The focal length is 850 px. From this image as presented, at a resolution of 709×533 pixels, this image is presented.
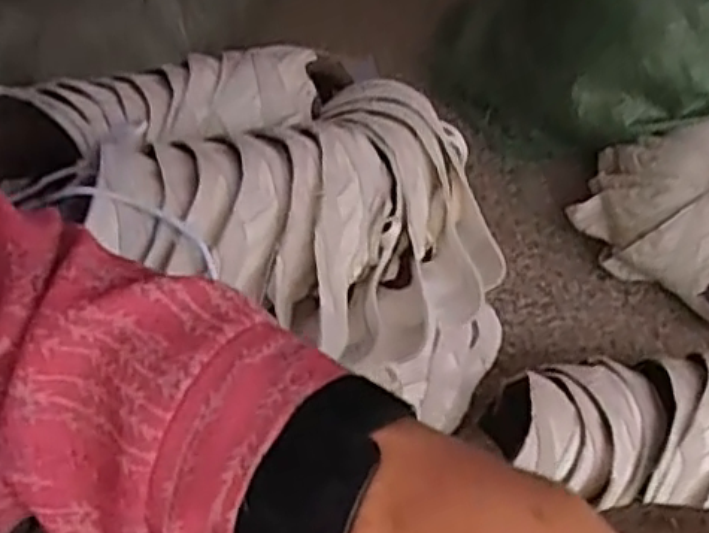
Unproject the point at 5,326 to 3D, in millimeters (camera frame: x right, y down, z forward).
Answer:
(-97, 17, 241)

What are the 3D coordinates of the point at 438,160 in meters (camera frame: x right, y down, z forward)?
(0.068, -0.086, 0.690)

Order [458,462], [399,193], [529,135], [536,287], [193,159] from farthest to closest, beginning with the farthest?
[529,135], [536,287], [399,193], [193,159], [458,462]

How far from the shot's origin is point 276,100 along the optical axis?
0.716 m

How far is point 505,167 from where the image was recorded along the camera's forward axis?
3.848ft

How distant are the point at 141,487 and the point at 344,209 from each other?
15.13 inches

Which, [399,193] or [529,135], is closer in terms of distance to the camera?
[399,193]

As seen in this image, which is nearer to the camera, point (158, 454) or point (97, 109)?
point (158, 454)

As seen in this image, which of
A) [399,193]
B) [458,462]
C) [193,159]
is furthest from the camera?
[399,193]

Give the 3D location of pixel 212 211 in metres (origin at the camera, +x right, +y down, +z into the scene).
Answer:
(-0.092, -0.036, 0.553)

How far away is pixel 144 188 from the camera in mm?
558

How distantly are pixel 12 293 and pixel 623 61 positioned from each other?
93.5 cm

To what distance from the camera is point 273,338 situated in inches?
9.91

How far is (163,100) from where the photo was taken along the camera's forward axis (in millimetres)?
697

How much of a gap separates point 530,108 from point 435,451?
3.457 ft

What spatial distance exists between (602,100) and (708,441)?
48.5cm

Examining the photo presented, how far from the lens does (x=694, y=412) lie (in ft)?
2.420

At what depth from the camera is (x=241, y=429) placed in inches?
8.97

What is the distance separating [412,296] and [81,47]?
583 millimetres

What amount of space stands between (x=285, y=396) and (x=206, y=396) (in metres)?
0.021

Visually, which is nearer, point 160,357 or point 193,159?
point 160,357

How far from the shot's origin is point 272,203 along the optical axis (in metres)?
0.572

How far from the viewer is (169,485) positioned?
23.7cm
